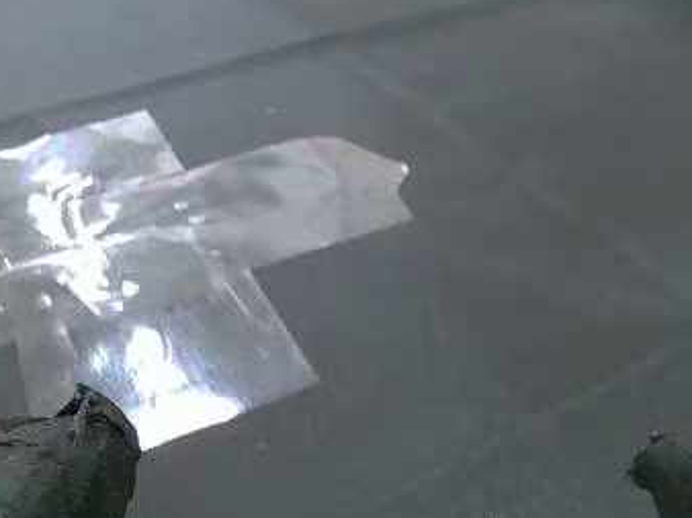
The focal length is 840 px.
camera depth of pixel <371, 297> (cm):
20.7
camera depth of pixel <119, 195> (cm):
25.2
pixel <234, 76> range from camera (cm):
31.4
pixel <244, 480> depth (cm):
16.4
depth reading for pixel <199, 113> (cm):
29.3
nearest to cam (pixel <363, 138>|pixel <506, 293>):
pixel <506, 293>
pixel <244, 480> distance from pixel <199, 113> (cm):
16.2
